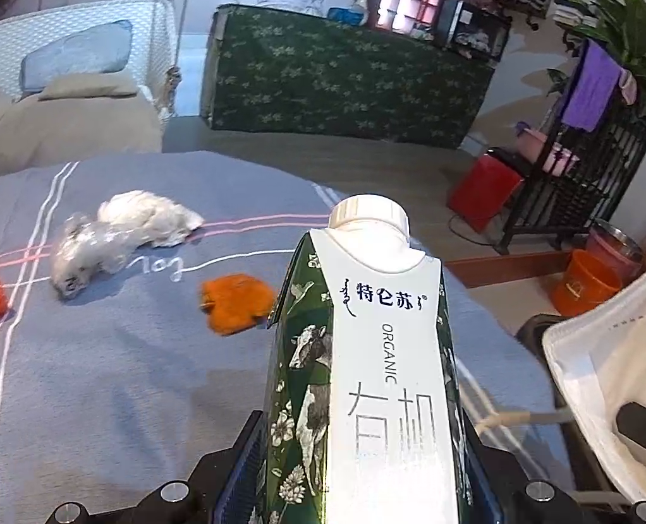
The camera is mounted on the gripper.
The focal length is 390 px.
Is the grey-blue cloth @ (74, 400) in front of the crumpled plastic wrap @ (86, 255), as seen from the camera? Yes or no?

Yes

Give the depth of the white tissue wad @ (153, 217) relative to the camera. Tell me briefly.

About 283 millimetres.

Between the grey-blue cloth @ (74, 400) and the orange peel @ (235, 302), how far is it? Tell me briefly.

About 128 millimetres apart.

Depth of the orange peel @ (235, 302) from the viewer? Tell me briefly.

265 millimetres.

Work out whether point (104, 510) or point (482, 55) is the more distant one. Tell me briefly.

My answer is point (482, 55).

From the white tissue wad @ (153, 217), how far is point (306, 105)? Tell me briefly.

Roughly 2001 millimetres.

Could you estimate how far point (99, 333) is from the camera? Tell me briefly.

221 millimetres or so.

